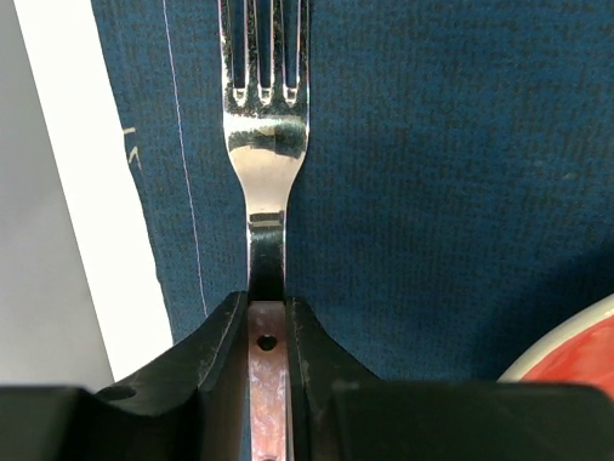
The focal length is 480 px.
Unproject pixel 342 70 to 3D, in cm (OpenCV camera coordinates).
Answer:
(0.9, -4.1, 12.5)

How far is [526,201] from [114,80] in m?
0.12

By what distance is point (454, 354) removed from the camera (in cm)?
15.2

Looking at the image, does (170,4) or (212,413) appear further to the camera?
(170,4)

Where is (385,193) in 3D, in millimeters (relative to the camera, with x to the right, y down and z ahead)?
(22, -10, 136)

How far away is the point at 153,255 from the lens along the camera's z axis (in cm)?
17.5

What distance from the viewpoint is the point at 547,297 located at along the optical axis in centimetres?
13.4

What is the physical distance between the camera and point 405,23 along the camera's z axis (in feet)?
0.38

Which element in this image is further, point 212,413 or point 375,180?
point 375,180

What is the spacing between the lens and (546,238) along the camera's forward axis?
12.7cm

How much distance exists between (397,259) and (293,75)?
0.199ft

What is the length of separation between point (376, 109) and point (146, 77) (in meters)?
0.07

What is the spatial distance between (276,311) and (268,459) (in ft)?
0.16

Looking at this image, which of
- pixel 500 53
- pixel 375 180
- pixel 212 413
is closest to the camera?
pixel 212 413

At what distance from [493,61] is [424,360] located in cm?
9.3

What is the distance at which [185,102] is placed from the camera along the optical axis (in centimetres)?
14.3

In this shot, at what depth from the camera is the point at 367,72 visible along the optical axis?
124 mm

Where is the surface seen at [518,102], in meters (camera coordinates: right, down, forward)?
(0.050, -0.030, 0.116)

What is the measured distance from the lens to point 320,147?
13.6 cm

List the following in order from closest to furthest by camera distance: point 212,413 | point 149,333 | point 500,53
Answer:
point 212,413 < point 500,53 < point 149,333

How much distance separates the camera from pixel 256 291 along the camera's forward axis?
144mm

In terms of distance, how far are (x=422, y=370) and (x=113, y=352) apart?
0.14 metres

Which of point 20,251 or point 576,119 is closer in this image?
point 576,119
